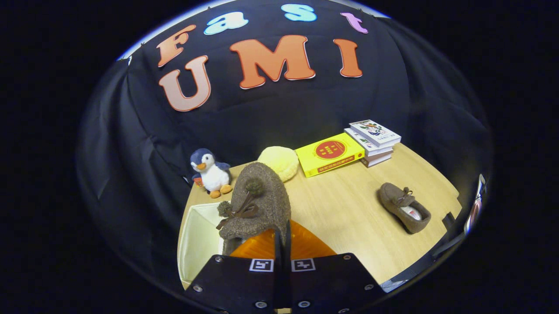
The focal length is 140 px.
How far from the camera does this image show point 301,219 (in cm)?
40.2

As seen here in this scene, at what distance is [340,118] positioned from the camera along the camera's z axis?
2.365 ft

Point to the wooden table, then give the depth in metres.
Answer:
[345, 217], 0.371 metres

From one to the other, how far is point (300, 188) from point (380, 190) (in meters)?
0.28

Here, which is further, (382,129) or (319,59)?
(382,129)

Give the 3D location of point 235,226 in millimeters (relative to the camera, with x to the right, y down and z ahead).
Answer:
(-47, 72, 120)

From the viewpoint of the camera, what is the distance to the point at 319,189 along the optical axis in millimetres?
487

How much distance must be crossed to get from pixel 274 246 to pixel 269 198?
62 mm

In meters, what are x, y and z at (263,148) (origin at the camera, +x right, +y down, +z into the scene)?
(-0.110, -0.086, 0.775)

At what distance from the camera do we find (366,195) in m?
0.41

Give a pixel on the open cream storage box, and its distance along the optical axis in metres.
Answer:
(196,239), 0.257 metres

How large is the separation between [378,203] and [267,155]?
1.437ft

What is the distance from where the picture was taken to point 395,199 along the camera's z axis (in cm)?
29.7

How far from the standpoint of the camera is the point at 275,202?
14.0 centimetres

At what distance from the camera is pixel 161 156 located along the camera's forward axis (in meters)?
0.66

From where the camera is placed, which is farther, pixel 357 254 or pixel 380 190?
pixel 380 190

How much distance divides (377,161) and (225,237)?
60.9 cm

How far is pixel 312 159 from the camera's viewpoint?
1.860 ft

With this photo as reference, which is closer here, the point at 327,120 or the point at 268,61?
the point at 268,61
